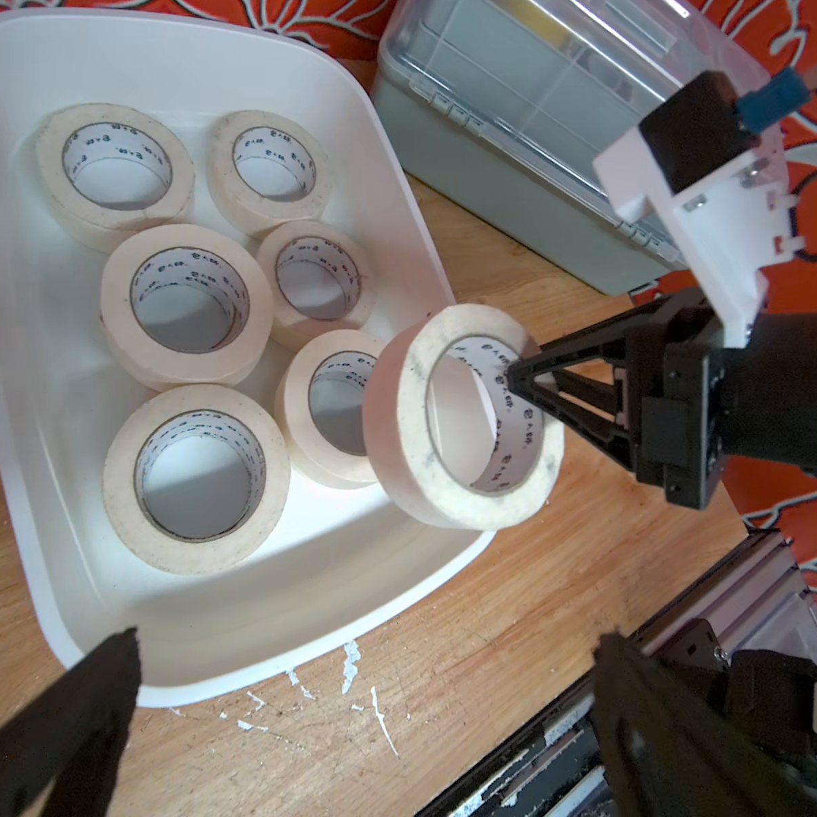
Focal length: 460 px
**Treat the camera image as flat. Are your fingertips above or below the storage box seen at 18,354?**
below

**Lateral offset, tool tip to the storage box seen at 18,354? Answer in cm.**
left 21.0

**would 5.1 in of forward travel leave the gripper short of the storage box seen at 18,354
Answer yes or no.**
yes

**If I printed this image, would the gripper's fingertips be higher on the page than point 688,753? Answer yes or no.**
yes

